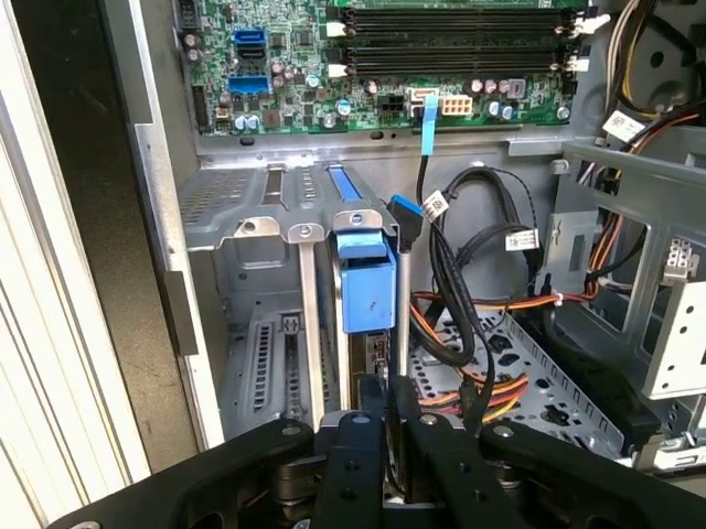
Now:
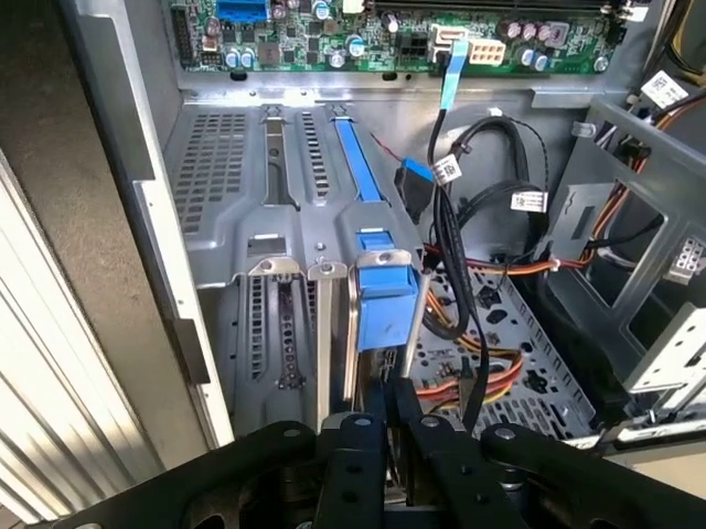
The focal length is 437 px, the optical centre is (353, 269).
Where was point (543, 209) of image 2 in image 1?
[536, 245]
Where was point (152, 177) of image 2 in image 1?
[151, 121]
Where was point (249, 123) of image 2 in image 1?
[254, 173]
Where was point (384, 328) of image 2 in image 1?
[368, 306]
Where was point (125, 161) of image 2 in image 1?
[130, 109]
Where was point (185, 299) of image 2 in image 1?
[175, 247]
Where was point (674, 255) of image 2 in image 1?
[665, 259]
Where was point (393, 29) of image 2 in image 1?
[373, 90]
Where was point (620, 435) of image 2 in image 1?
[656, 461]
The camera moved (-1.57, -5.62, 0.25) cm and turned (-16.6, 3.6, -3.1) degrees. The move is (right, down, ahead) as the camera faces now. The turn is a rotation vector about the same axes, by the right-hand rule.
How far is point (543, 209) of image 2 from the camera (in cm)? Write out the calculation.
Match in image 1: (536, 245)
Lens distortion: small
Without the rotation = (536, 245) rotated by (16.6, -3.6, 3.1) degrees = (518, 124)
Shift in y = 124 − 209 = -85 px
Pixels from centre = 124 − 269 = -145 px
Depth = (focal length × move down − pixels from centre × move ahead) / shift = (437 × (-5.62) − (-145) × 0.25) / (-85) = (-2455.94 − (-36.25)) / (-85) = -2419.69 / (-85) = 28.5 cm
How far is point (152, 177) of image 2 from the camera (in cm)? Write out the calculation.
Match in image 1: (151, 121)
Lens distortion: small
Without the rotation = (151, 121) rotated by (16.6, -3.6, 3.1) degrees = (92, -64)
Shift in y = -64 − 177 = -241 px
Pixels from centre = -64 − 269 = -333 px
Depth = (focal length × move down − pixels from centre × move ahead) / shift = (437 × (-5.62) − (-333) × 0.25) / (-241) = (-2455.94 − (-83.25)) / (-241) = -2372.69 / (-241) = 9.8 cm
